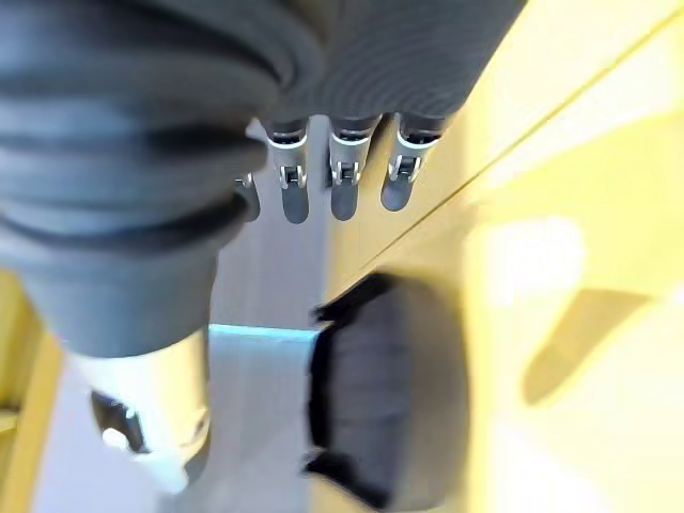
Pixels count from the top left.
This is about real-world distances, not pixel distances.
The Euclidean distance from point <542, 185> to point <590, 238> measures 6 cm.
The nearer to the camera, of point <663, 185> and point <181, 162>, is point <181, 162>.
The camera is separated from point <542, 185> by 22 cm.
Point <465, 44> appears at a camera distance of 7 cm.
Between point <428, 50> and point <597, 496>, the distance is 20 cm.
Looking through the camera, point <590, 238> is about 18 cm away.
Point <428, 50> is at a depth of 7 cm.
